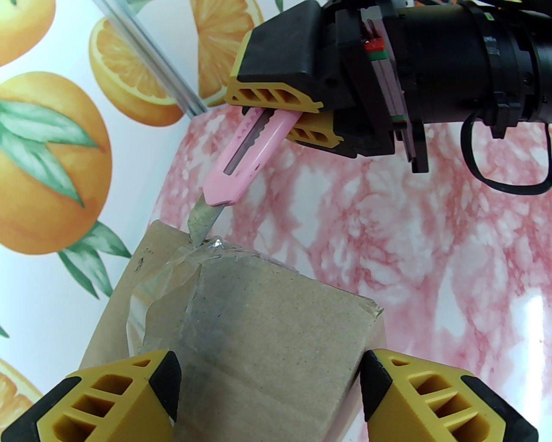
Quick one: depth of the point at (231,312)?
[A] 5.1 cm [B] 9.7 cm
B
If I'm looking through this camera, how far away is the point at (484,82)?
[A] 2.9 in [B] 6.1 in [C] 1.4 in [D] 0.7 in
A
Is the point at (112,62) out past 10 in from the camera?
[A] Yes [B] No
A
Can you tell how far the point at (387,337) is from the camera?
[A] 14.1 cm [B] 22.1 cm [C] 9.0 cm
B
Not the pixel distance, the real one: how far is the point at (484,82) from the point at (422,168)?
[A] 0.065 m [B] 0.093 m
A
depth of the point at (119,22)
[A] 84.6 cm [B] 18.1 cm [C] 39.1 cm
C
